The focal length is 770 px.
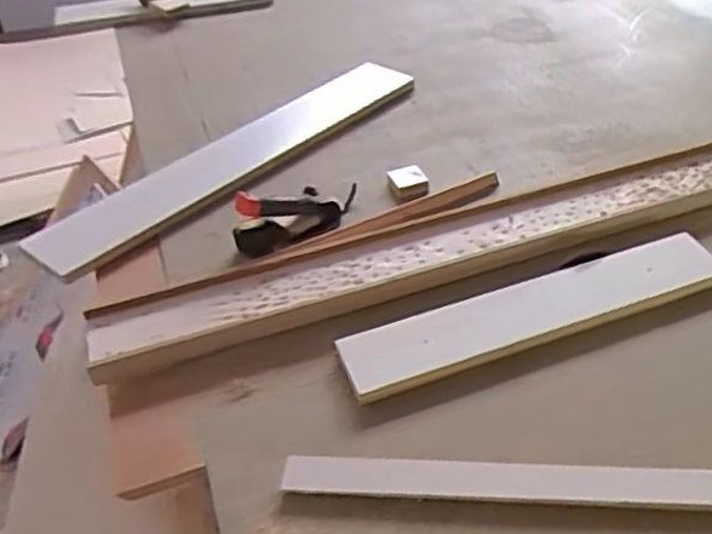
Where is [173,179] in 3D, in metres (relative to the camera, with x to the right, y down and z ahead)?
(-0.281, -0.136, 1.237)

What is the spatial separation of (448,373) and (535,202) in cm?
33.5

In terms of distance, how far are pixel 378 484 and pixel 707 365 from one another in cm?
40.0

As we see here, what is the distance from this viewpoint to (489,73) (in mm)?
1433

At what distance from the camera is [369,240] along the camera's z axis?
1.052 m

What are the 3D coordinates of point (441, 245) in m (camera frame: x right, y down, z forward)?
(0.114, -0.029, 1.019)

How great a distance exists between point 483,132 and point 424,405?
1.974 ft

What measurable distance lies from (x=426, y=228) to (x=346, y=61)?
693 mm

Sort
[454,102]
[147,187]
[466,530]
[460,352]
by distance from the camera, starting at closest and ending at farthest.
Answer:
[466,530] < [460,352] < [147,187] < [454,102]

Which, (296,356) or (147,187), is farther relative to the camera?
(147,187)

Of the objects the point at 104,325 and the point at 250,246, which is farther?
the point at 250,246

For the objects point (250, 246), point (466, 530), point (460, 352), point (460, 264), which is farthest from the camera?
point (250, 246)

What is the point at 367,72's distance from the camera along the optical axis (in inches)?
54.95

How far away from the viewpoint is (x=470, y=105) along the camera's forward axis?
1.342 metres

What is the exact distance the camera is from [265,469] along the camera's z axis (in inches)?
32.44

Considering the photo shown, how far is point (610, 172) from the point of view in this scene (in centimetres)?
110.7

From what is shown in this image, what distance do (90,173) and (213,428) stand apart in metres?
1.428

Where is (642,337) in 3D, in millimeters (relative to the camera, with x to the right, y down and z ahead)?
(341, 84, 891)

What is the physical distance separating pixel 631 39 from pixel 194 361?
1043mm

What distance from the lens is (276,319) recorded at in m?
0.964

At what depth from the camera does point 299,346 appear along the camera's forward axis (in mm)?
932

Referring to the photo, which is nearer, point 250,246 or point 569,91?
point 250,246

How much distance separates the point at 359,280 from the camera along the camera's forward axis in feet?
3.259
